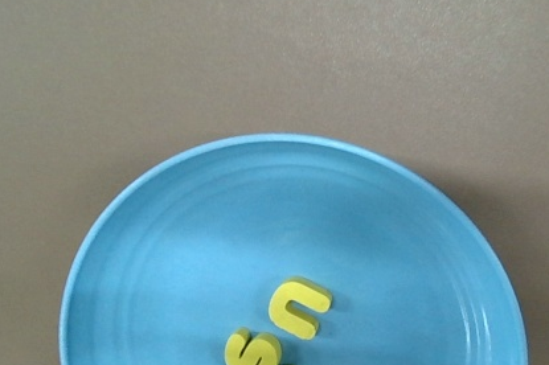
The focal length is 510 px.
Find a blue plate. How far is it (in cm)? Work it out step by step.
Position in the image: (148, 242)
Endpoints: (60, 333), (524, 333)
Apparent size = 524 - 60 = 464 px
Physical size: about 18.9 cm
Distance from the camera = focal length * physical size / apparent size = 510 * 18.9 / 464 = 20.8 cm
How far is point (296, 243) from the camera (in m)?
0.22
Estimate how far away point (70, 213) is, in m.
0.23
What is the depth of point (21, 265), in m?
0.24
